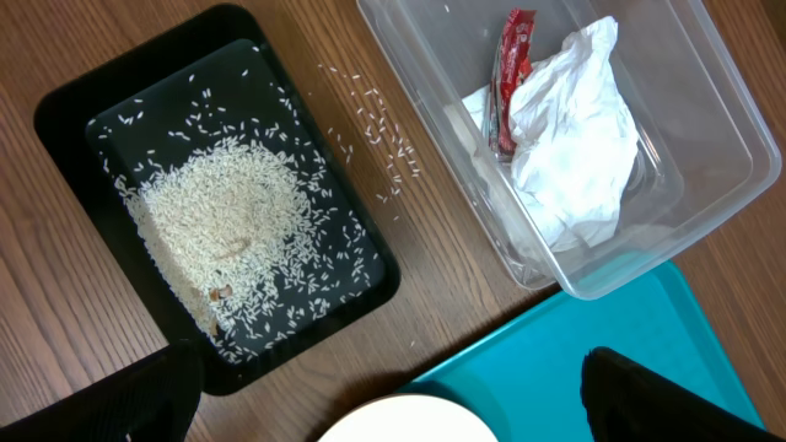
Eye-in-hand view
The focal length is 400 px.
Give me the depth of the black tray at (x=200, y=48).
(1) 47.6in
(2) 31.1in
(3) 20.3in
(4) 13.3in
4
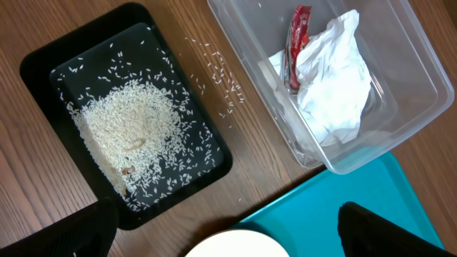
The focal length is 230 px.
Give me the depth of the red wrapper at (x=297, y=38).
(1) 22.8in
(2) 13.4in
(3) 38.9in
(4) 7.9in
2
